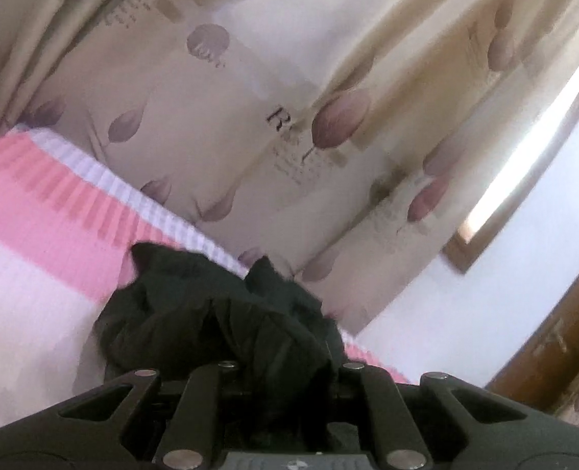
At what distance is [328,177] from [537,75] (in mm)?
594

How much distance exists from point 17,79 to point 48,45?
0.279ft

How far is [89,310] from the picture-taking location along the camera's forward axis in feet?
1.130

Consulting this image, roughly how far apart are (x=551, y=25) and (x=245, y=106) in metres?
0.797

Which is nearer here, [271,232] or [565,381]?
[271,232]

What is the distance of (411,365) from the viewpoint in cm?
100.8

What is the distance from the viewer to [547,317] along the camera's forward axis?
1.029m

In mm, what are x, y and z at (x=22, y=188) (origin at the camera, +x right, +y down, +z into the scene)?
(-356, -67, 410)

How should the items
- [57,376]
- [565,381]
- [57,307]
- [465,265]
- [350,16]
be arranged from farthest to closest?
1. [565,381]
2. [465,265]
3. [350,16]
4. [57,307]
5. [57,376]

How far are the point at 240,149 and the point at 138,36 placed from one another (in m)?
0.310

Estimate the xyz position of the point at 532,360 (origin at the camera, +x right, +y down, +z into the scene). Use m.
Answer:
(0.869, 0.436, 1.092)

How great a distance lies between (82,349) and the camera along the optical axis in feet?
0.966

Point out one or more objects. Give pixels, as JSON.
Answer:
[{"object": "black garment", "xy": [219, 322]}]

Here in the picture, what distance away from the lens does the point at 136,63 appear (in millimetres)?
628

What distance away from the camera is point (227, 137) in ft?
2.406

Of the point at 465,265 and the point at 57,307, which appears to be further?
the point at 465,265

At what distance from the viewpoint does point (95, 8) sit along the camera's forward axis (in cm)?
51.2

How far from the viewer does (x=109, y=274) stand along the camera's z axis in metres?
0.424
